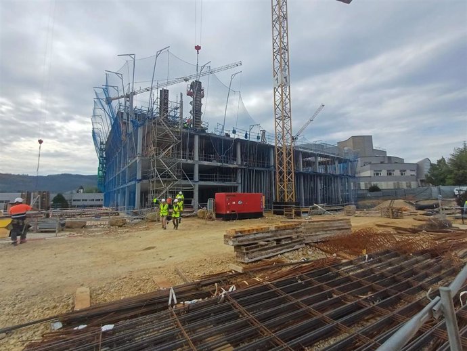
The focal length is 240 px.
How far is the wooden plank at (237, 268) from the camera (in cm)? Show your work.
Edge pixels: (229, 265), (243, 270)
Actual span ~ 34.0 cm
Span in pixels = sqrt((243 - 229)**2 + (270 - 265)**2) = 15 px
Distance from the camera = focal length * actual span / span in pixels = 240 * 34.0 / 15 = 544.0 cm
